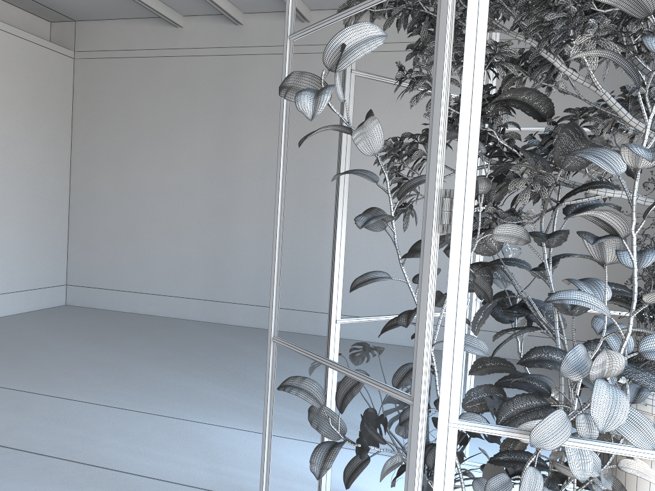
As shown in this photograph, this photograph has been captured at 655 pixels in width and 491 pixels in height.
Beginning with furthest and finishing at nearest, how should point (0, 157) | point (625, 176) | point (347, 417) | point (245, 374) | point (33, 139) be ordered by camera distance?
point (33, 139)
point (0, 157)
point (625, 176)
point (245, 374)
point (347, 417)

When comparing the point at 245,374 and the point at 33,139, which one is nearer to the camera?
the point at 245,374

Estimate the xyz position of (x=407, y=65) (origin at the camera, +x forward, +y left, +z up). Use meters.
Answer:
(7.20, -1.01, 2.28)

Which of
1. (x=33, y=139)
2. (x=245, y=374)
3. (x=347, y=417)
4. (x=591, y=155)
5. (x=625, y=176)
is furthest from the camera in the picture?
(x=33, y=139)

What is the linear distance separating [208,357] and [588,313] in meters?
4.43

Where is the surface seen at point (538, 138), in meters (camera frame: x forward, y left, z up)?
(6.79, -2.52, 1.28)

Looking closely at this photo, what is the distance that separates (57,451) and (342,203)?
2.65 m

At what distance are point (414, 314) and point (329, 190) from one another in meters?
6.05

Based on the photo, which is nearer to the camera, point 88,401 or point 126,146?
point 88,401

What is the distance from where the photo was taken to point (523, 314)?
232 cm

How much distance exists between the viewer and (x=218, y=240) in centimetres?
802

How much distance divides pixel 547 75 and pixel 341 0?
5.62m

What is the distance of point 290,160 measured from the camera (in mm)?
7682

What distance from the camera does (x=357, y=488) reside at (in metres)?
3.41

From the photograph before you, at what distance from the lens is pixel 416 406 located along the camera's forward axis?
1.44 m

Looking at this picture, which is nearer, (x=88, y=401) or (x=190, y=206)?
(x=88, y=401)

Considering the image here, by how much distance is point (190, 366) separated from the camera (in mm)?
5807

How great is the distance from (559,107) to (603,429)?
20.8ft

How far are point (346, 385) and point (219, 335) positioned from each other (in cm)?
576

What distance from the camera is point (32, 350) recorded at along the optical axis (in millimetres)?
6083

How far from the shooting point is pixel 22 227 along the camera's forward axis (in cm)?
787

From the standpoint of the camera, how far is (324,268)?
7.60 meters

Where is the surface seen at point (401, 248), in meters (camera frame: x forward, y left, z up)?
(7.30, -0.95, -0.04)
